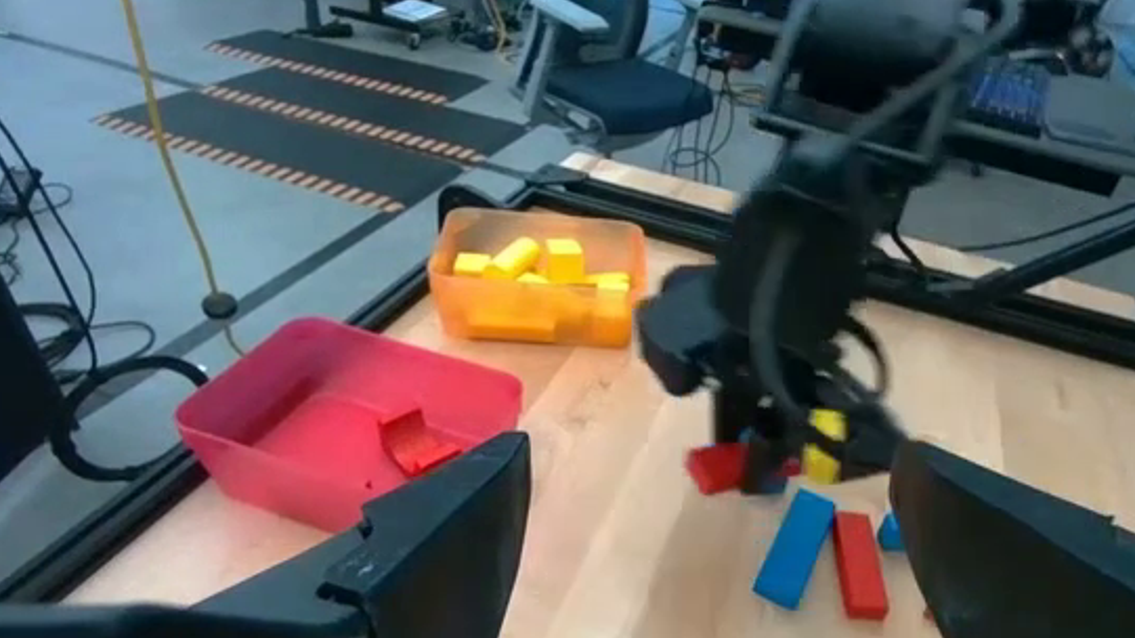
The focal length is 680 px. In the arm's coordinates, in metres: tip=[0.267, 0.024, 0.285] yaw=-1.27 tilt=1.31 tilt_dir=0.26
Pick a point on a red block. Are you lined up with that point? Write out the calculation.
Red block: pixel (854, 546)
Spot straight below the gripper: below the picture
Error right in the picture ~ 0.161 m
Error up in the picture ~ 0.220 m
Picture right, in the arm's axes = (cos(yaw), sin(yaw)) = (cos(-1.27), sin(-1.27)) = (0.296, -0.955)
Picture up, in the arm's axes = (-sin(yaw), cos(yaw)) = (0.955, 0.296)
Move = error right * picture right + error up * picture up = 0.161 * (0.296, -0.955) + 0.220 * (0.955, 0.296) = (0.258, -0.089) m
Target = tip + move = (0.267, 0.024) + (0.258, -0.089) = (0.525, -0.065) m
Distance to move = sqrt(0.258**2 + (-0.089)**2) = 0.273 m
Lined up (within 0.02 m)? 0.273 >= 0.02, so no
